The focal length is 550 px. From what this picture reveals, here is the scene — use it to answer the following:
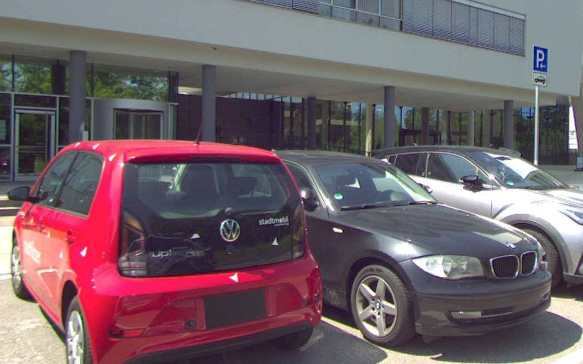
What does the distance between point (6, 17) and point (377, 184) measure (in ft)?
41.5

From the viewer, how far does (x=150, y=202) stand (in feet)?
10.8

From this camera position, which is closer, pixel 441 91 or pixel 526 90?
pixel 441 91

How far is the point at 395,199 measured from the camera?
4.95 m

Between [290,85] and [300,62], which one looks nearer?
[300,62]

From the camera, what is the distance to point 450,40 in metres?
23.5

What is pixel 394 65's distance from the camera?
21722 mm

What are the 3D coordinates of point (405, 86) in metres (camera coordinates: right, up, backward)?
(5.00, 4.03, -23.67)

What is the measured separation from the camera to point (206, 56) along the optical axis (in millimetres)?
18129

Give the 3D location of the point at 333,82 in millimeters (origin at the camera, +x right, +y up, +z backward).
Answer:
(1755, 3989, -22555)

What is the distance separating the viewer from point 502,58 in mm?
25475

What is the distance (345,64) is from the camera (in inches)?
837

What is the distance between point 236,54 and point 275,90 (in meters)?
7.17

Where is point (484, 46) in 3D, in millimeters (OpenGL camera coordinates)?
(8890, 6013, -24749)

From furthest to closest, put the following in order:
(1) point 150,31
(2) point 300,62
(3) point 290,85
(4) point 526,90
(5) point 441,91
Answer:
1. (4) point 526,90
2. (5) point 441,91
3. (3) point 290,85
4. (2) point 300,62
5. (1) point 150,31

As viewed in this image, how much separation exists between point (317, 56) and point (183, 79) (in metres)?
6.07

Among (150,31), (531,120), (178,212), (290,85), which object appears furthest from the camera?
(531,120)

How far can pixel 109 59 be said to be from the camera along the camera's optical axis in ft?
58.4

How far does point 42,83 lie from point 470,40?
17.7 m

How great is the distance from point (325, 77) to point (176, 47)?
6.10m

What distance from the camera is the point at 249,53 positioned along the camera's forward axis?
62.3ft

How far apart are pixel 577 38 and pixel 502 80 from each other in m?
7.15

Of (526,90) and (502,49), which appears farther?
(526,90)
